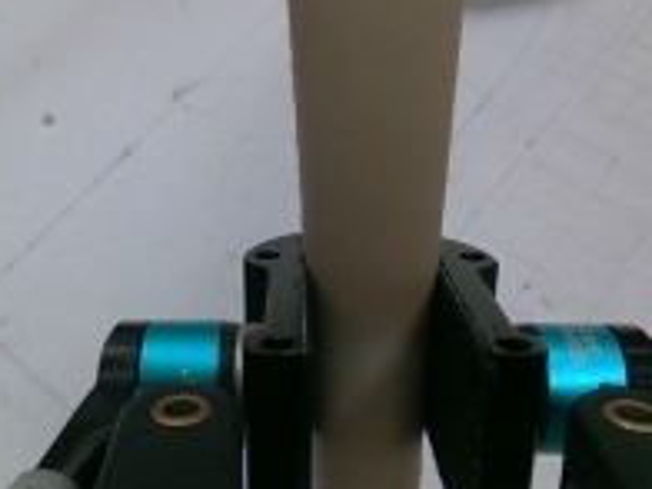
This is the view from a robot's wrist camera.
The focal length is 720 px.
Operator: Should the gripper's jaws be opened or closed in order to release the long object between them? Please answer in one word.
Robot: Opened
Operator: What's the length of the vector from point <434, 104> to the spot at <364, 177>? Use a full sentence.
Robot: The real-world distance between point <434, 104> and the spot at <364, 177> is approximately 1.1 centimeters.
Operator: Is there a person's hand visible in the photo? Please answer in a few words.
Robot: No, no hand is visible.
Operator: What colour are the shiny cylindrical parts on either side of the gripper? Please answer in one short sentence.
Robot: The shiny cylindrical parts are teal blue.
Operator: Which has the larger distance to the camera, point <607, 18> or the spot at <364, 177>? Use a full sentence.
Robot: Of the pair point <607, 18> and the spot at <364, 177>, the one farther out is point <607, 18>.
